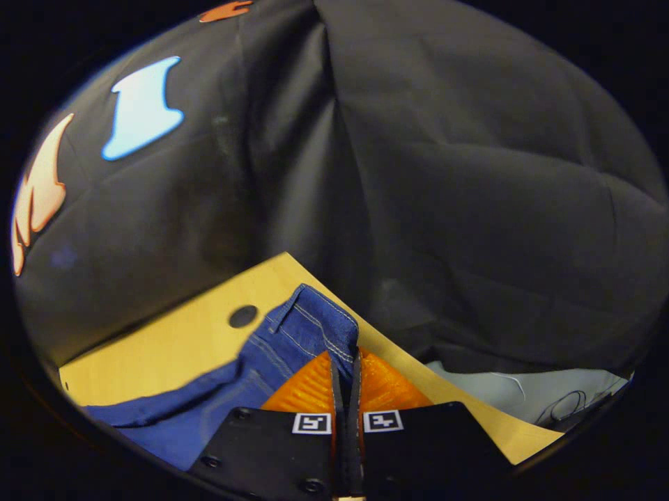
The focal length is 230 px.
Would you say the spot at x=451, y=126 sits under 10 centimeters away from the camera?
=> no
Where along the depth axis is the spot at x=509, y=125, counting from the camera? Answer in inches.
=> 9.8 inches
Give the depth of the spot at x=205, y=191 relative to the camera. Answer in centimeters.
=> 35.6 centimeters
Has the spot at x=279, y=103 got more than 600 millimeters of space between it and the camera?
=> no
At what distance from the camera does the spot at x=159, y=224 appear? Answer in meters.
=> 0.305 meters
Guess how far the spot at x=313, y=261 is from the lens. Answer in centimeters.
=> 60.7 centimeters
